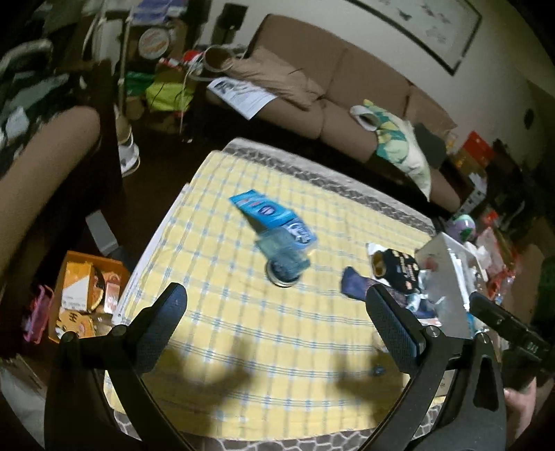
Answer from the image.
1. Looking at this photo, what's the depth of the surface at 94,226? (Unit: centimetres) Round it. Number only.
57
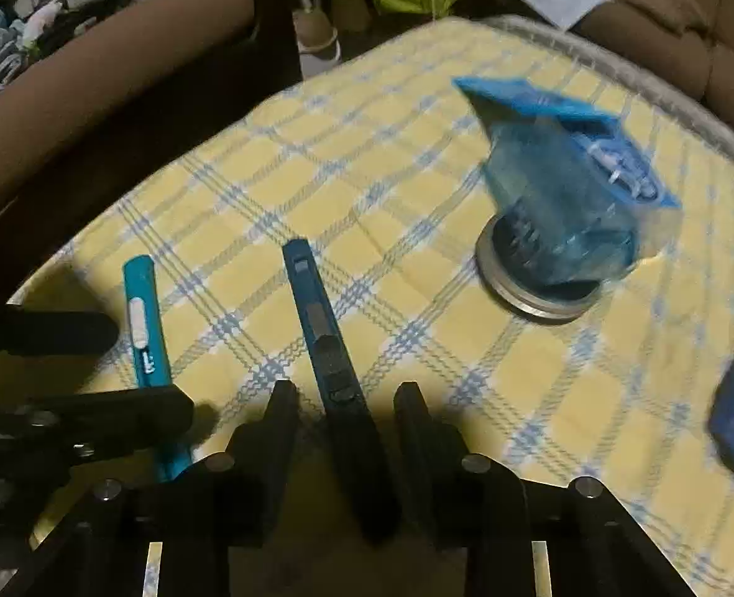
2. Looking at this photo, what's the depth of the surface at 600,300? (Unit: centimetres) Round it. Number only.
15
